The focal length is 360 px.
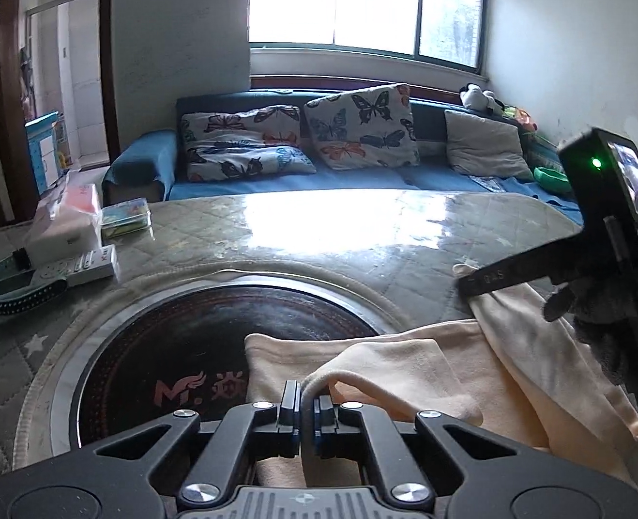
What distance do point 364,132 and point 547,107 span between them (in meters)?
1.545

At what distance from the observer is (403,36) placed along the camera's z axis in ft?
8.279

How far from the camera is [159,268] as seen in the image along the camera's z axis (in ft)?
1.100

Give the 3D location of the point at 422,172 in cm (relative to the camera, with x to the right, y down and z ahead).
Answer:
(55.4, -47.5, 185.8)

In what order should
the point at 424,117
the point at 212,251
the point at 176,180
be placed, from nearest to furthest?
the point at 212,251 → the point at 176,180 → the point at 424,117

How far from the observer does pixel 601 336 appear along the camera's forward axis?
17.3 cm

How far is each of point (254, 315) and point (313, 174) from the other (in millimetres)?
1442

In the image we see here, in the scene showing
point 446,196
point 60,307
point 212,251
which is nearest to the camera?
point 60,307

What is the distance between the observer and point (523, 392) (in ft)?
0.704

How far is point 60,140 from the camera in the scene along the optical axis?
9.737ft

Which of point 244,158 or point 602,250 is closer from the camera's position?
point 602,250

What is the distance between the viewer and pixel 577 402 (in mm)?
198

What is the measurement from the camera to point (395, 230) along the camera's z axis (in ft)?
1.411

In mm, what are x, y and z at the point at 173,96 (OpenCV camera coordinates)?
(-792, -928, 1750)

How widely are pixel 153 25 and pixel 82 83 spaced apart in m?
2.597

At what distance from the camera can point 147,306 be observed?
287 mm

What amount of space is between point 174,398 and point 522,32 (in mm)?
3236

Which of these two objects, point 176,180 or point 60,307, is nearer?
point 60,307

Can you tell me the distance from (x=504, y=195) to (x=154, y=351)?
63.2 centimetres

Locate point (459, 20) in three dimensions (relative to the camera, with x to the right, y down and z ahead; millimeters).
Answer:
(1238, -2151, 2497)

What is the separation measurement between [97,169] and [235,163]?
7.871 ft

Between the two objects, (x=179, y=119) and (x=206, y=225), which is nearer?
(x=206, y=225)

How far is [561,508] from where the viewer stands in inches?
1.72
